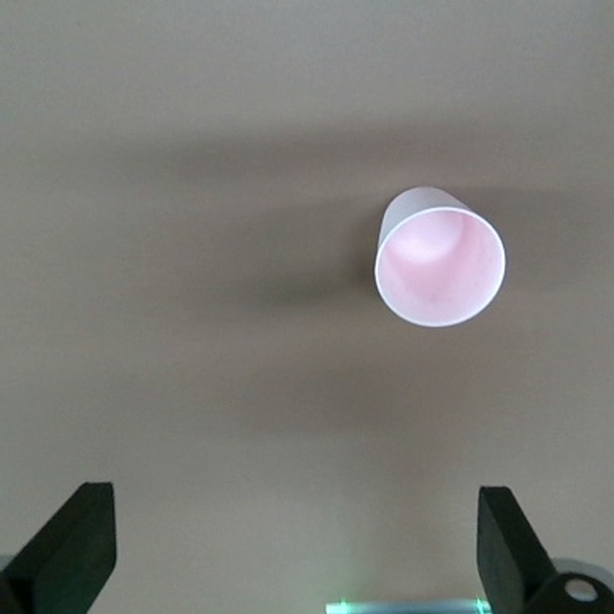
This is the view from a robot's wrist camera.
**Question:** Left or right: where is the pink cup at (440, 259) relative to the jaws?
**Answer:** Right, judging by the image.

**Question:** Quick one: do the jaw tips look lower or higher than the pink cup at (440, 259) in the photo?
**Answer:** In the photo, the jaw tips appear lower than the pink cup at (440, 259).

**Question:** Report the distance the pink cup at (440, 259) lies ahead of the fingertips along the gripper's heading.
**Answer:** Roughly 0.282m.

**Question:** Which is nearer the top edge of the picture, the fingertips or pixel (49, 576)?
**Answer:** The fingertips are closer to the top edge than pixel (49, 576).

